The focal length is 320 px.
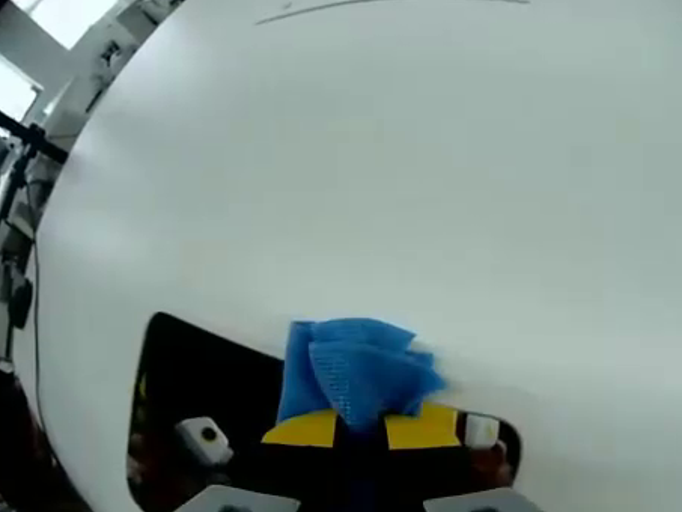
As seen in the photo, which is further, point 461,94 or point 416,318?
point 461,94

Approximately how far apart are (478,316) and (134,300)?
234 mm

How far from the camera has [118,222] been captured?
254 mm

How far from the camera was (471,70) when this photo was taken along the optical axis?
172mm

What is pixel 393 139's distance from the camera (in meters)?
0.17

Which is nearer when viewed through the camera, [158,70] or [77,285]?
[77,285]

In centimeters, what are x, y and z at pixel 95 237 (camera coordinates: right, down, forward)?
(-26.5, -2.4, 26.7)

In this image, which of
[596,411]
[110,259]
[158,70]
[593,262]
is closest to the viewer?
[596,411]

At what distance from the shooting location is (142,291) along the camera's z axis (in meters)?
0.21

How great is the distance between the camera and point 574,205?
12.5 centimetres

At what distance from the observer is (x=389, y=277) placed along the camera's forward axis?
147mm

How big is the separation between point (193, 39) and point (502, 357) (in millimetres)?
539

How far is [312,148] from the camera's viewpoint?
190mm

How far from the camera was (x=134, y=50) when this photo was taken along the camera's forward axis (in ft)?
10.21

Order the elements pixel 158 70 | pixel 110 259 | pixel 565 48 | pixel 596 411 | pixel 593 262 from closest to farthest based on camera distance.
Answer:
pixel 596 411, pixel 593 262, pixel 565 48, pixel 110 259, pixel 158 70

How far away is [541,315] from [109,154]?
47.8 cm

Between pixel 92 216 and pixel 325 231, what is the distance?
0.31 meters

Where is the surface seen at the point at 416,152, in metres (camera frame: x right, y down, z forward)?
(0.041, -0.057, 0.164)

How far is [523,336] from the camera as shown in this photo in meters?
0.12

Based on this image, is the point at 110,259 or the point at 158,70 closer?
the point at 110,259

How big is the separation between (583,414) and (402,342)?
3.63 inches

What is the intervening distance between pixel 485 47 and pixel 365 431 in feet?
0.80

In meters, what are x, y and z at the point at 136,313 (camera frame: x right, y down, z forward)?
(-0.156, 0.042, 0.202)
